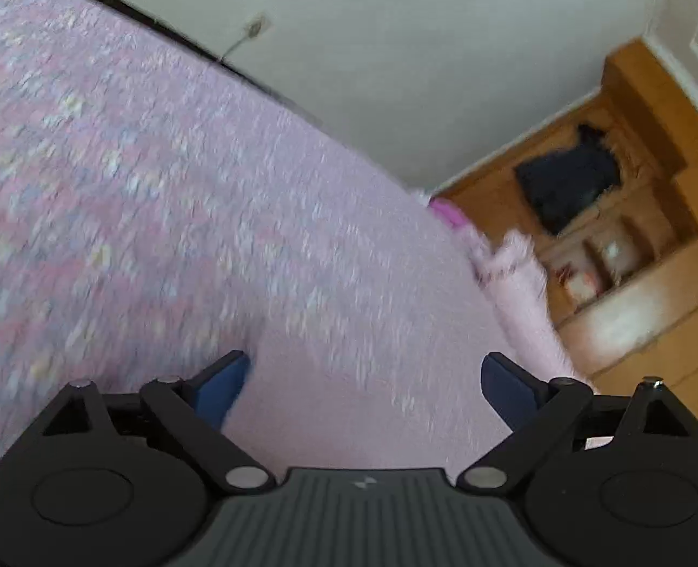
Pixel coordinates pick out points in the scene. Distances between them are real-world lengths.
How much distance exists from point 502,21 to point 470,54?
27.5cm

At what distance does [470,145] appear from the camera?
9.863 feet

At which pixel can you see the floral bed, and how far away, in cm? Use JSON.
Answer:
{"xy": [71, 167], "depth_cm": 14.8}

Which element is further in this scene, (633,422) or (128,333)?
(128,333)

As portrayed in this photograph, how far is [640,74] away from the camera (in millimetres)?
2247

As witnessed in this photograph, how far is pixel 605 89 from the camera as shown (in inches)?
109.57

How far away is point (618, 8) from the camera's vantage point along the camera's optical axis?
71.23 inches

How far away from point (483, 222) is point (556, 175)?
2.537 ft

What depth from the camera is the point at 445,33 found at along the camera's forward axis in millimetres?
1713

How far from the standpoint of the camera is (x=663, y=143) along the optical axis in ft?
7.595

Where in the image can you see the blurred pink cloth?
[368, 400]

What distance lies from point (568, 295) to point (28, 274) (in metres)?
3.018

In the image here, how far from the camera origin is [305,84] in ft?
5.711

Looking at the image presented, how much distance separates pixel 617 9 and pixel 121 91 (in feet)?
10.046

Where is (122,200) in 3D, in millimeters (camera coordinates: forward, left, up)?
(170, 109, 38)

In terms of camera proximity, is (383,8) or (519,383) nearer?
(519,383)

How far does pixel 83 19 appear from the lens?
0.620 feet

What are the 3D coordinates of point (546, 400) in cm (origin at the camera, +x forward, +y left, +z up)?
(9.7, -5.2, -3.2)

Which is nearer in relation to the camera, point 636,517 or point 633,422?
point 636,517
